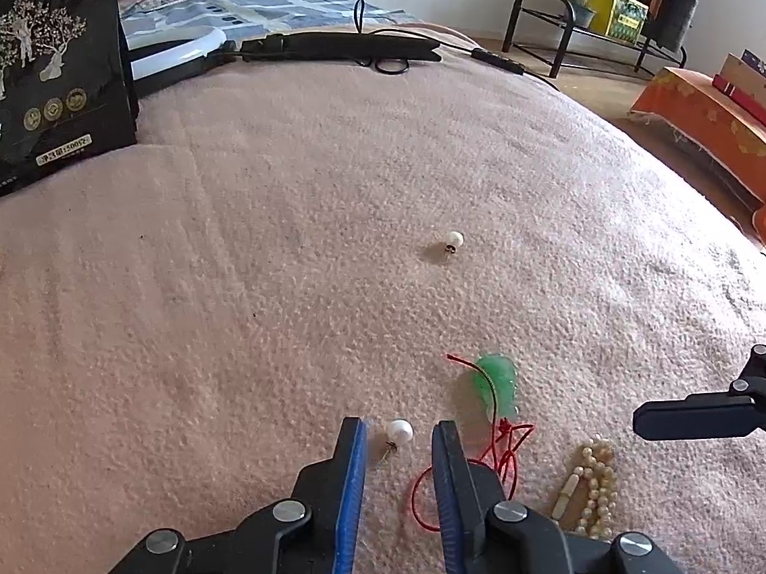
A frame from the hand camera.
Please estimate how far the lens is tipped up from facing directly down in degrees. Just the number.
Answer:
42
